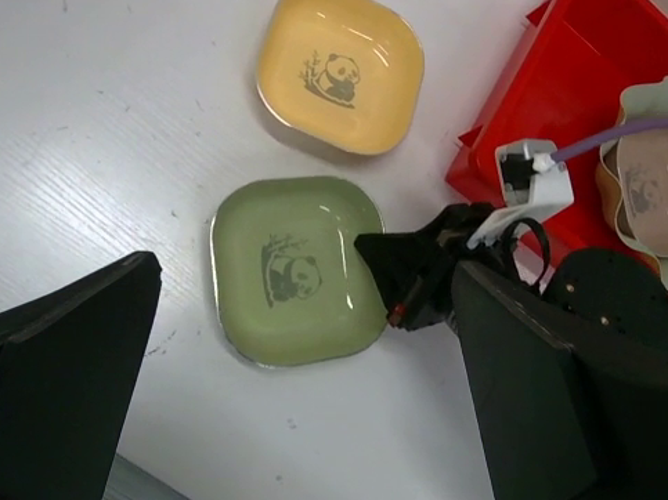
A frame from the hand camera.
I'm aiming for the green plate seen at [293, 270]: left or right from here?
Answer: Going by the photo, left.
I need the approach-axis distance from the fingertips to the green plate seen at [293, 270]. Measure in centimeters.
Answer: About 16.2 centimeters along the axis.
